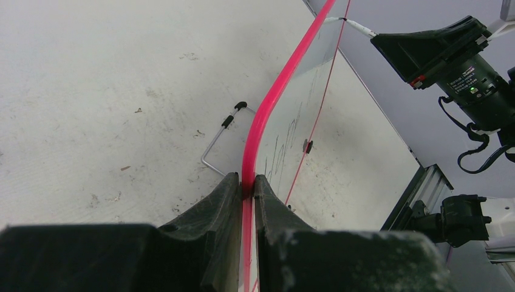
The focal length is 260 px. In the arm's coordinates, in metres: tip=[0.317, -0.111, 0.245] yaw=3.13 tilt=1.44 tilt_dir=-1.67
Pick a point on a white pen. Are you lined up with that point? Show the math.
White pen: at (365, 33)
Spot straight below the gripper: (154, 244)
Offset right in the picture ≈ 0.206 m
Offset up in the picture ≈ 0.292 m
Picture right, in the arm's axes = (cos(yaw), sin(yaw)) = (cos(3.13), sin(3.13)) = (-1.000, 0.012)
Picture up, in the arm's axes = (-sin(yaw), cos(yaw)) = (-0.012, -1.000)
Move = offset right * picture right + offset up * picture up = 0.206 * (-1.000, 0.012) + 0.292 * (-0.012, -1.000) = (-0.210, -0.290) m
Goal = tip + move = (0.317, -0.111) + (-0.210, -0.290) = (0.107, -0.401) m
Distance to move = sqrt((-0.210)^2 + (-0.290)^2) = 0.358 m
Lined up (within 0.02 m)? 0.358 >= 0.02, so no
